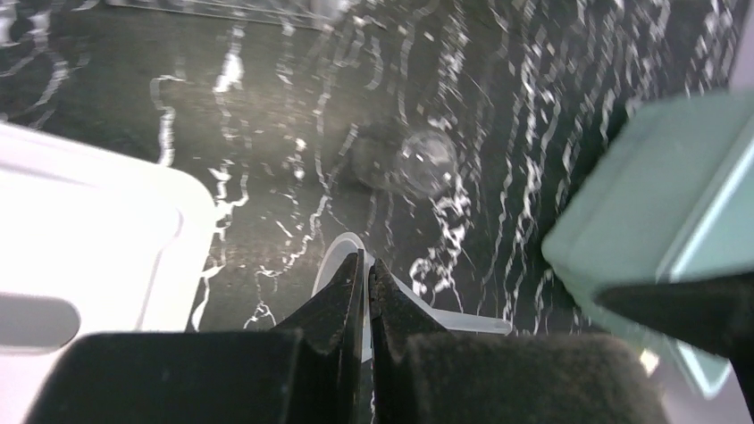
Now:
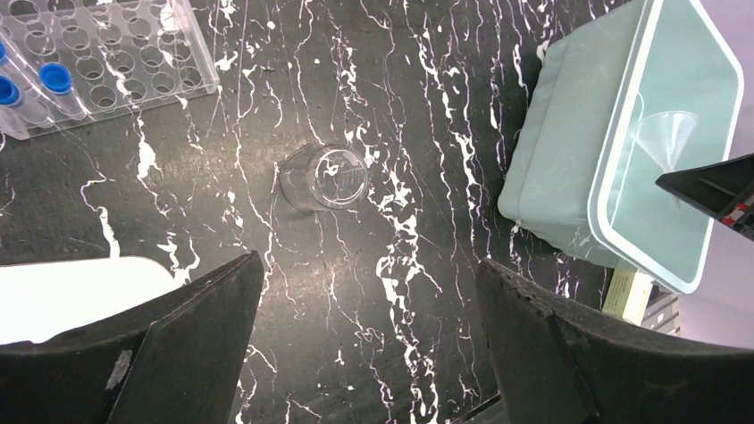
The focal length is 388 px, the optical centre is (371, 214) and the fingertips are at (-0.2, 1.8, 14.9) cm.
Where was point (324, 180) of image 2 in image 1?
[413, 163]
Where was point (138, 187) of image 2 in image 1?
[211, 100]
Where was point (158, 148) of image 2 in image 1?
[247, 67]
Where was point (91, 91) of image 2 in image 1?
out of view
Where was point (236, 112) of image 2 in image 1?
[334, 58]
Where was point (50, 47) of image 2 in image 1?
out of view
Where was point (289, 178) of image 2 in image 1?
[363, 146]
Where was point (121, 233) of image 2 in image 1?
[179, 142]
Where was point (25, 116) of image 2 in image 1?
out of view
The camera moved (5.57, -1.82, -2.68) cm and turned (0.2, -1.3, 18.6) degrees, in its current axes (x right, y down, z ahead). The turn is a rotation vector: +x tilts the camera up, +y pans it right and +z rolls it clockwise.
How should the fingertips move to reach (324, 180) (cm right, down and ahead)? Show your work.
Same point in image 1: (413, 163)
Lens distortion: small
With the camera's turn undone = (413, 163) rotated by (-0.2, 1.3, -18.6) degrees = (403, 152)
Parallax in x = 403 − 324 = 79 px
Pixels from centre = 403 − 371 = 32 px
Depth = (focal length × move right − pixels from centre × move ahead) / parallax = (388 × 5.57 − 32 × (-2.68)) / 79 = (2161.16 − (-85.76)) / 79 = 2246.92 / 79 = 28.4 cm
Right of the camera = (x − centre x) × depth / focal length = (324 − 371) × 28.4 / 388 = -3.4 cm
Down from the camera = (y − centre y) × depth / focal length = (180 − 214) × 28.4 / 388 = -2.5 cm
Offset = (right, down, depth) − fingertips = (-3.4, -2.5, 28.4) − (-0.2, 1.8, 14.9) = (-3.2, -4.3, 13.5) cm
Between the fingers? no
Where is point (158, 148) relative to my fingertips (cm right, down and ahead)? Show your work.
Same point in image 1: (247, 67)
Lens distortion: small
With the camera's turn undone = (247, 67) rotated by (-0.2, 1.3, -18.6) degrees = (217, 115)
Parallax in x = 217 − 158 = 59 px
Pixels from centre = 217 − 371 = -154 px
Depth = (focal length × move right − pixels from centre × move ahead) / parallax = (388 × 5.57 − (-154) × (-2.68)) / 59 = (2161.16 − 412.72) / 59 = 1748.44 / 59 = 29.6 cm
Right of the camera ≈ -16.4 cm
Down from the camera ≈ -5.1 cm
Offset = (right, down, depth) − fingertips = (-16.4, -5.1, 29.6) − (-0.2, 1.8, 14.9) = (-16.2, -6.9, 14.7) cm
Between the fingers? no
